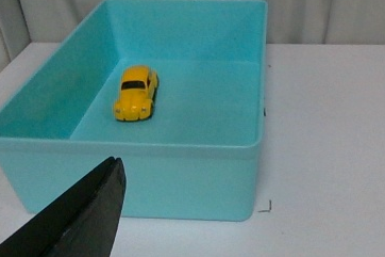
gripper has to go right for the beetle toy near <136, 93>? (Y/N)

N

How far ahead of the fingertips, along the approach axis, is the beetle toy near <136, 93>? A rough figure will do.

Around 36 cm forward.

